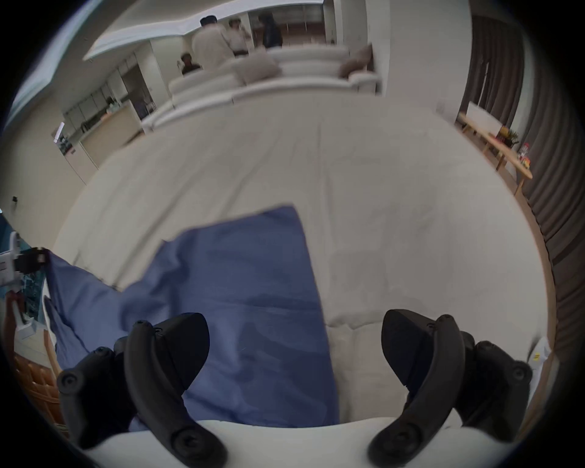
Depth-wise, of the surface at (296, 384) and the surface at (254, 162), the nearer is the surface at (296, 384).
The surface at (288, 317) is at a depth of 4.9 inches.
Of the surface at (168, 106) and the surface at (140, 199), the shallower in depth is the surface at (140, 199).
